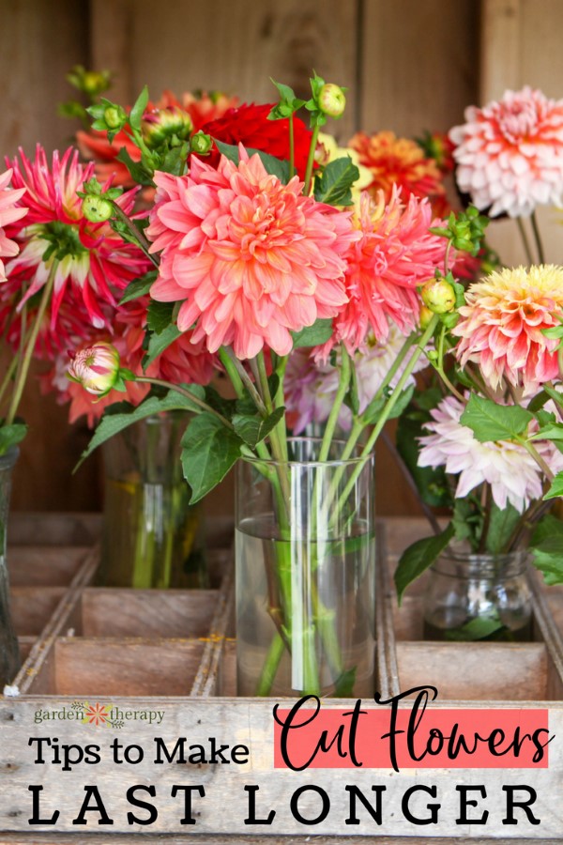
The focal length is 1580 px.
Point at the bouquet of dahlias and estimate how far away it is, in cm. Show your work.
Location: (277, 325)
Edge pixels: (244, 109), (328, 691)
Size in pixels = √((328 − 244)² + (691 − 109)²) = 588 px
Actual size ≈ 39.1 cm
Depth = focal length × actual size ÷ size in pixels = 1580 × 39.1 ÷ 588 = 105.1 cm
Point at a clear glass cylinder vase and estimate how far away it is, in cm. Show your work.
Location: (305, 573)
Edge pixels: (305, 437), (305, 693)
Size in pixels = 693 − 437 = 256 px
Actual size ≈ 18.2 cm
Depth = focal length × actual size ÷ size in pixels = 1580 × 18.2 ÷ 256 = 112.3 cm
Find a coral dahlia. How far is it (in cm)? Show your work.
Location: (248, 254)
Edge pixels: (158, 194), (334, 314)
Size in pixels = √((334 − 158)² + (314 − 194)²) = 213 px
Actual size ≈ 13.1 cm
Depth = focal length × actual size ÷ size in pixels = 1580 × 13.1 ÷ 213 = 97.2 cm
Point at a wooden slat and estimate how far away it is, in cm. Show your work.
Location: (476, 669)
Edge pixels: (397, 662), (545, 675)
Size in pixels = √((545 − 397)² + (675 − 662)²) = 149 px
Actual size ≈ 11.3 cm
Depth = focal length × actual size ÷ size in pixels = 1580 × 11.3 ÷ 149 = 119.8 cm
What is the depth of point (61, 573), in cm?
145.1
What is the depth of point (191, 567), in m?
1.369
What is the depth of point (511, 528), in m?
1.219
